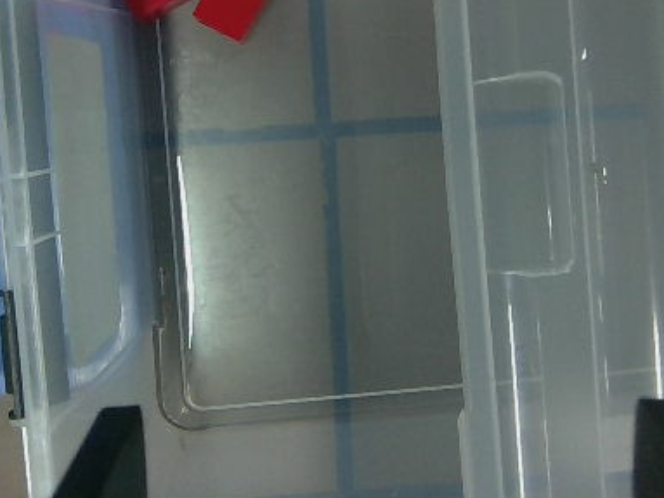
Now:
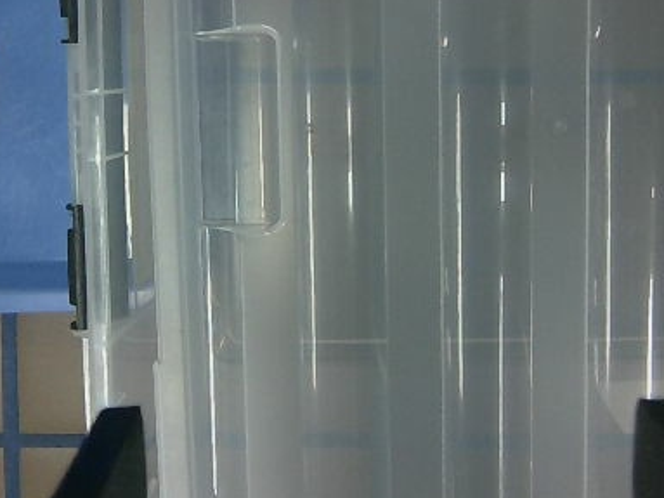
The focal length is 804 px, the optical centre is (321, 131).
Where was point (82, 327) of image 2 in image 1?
[20, 415]
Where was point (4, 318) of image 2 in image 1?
out of view
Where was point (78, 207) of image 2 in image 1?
[9, 292]
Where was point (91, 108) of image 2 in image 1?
[15, 191]
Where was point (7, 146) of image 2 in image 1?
out of view
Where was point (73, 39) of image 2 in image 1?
out of view
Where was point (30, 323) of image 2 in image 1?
out of view
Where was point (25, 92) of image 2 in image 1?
out of view
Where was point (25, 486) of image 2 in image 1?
out of view
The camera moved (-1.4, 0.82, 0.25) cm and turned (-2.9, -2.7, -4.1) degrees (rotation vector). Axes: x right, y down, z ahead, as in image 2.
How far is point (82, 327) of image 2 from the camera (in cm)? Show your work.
Match in image 1: (20, 415)
Lens distortion: small
Without the rotation = (20, 415) rotated by (2.9, 2.7, 4.1) degrees = (49, 346)
Disparity in x = 49 - 82 = -33 px
Pixels from centre = 49 - 321 = -272 px
Depth = (focal length * move right - pixels from centre * move ahead) / disparity = (804 * (-1.4) - (-272) * 0.25) / (-33) = (-1125.6 - (-68)) / (-33) = -1057.6 / (-33) = 32.0 cm
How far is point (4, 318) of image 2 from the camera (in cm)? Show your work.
Match in image 1: out of view, so can't triangulate
Depth by eye ≈ 50.4 cm
